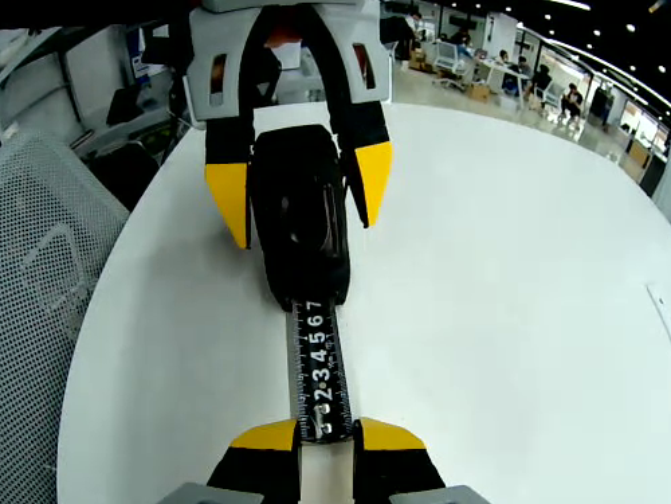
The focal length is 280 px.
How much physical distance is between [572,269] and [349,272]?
21.8 cm

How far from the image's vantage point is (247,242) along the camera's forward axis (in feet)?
0.52

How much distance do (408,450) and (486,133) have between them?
19.13 inches

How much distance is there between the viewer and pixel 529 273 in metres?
0.19

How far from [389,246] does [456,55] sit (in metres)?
4.81

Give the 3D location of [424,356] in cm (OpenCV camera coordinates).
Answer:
(5.0, 5.7, 14.5)

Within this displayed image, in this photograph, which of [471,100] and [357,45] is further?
[471,100]

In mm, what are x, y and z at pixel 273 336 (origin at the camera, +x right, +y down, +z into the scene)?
(-35, 48, 153)

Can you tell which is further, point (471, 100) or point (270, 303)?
point (471, 100)

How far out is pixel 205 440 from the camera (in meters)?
0.11

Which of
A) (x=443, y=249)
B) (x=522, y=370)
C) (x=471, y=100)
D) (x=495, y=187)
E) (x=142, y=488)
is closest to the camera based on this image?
(x=142, y=488)

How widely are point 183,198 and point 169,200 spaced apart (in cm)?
1.6

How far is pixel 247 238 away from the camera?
0.513 ft

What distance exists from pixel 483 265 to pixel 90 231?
0.35 metres

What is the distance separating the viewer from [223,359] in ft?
0.46

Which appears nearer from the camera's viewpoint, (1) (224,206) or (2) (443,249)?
(1) (224,206)

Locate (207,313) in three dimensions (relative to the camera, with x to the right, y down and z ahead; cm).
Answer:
(-8.0, 3.7, 16.2)

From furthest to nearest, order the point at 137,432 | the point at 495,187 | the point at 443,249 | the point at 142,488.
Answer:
the point at 495,187 → the point at 443,249 → the point at 137,432 → the point at 142,488

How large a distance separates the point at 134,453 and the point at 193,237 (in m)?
0.17

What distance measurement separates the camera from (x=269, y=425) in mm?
87

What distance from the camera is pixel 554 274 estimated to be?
7.55 inches

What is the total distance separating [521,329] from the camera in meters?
0.16

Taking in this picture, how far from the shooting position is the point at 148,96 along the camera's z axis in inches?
32.01
